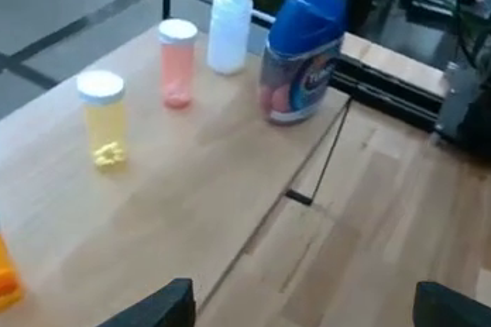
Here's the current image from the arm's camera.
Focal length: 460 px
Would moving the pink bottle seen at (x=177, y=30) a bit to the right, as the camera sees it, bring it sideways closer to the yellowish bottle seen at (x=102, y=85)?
No.
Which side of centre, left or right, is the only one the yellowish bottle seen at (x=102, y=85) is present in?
Left.
